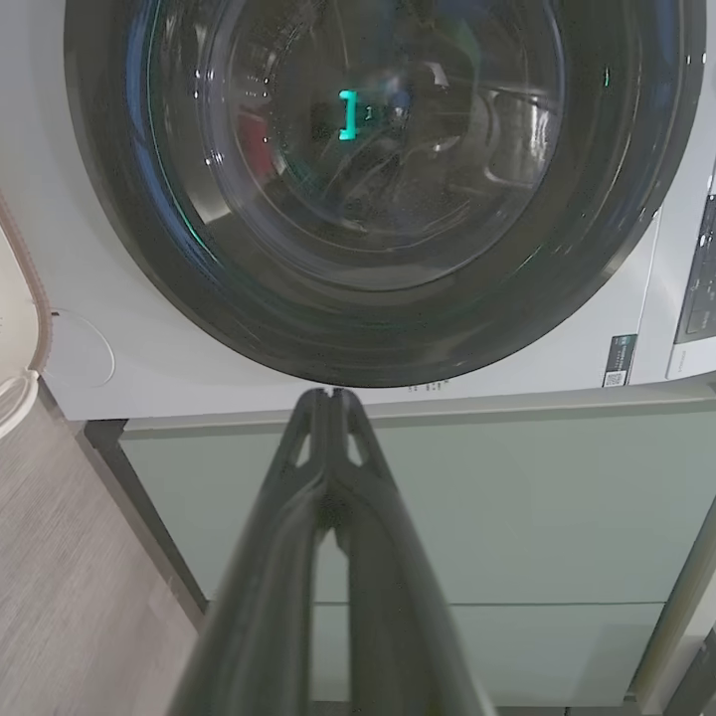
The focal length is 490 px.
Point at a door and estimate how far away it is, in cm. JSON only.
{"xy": [384, 328], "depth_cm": 47.4}
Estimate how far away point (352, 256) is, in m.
0.486
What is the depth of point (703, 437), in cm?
55.7
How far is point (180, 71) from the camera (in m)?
0.383
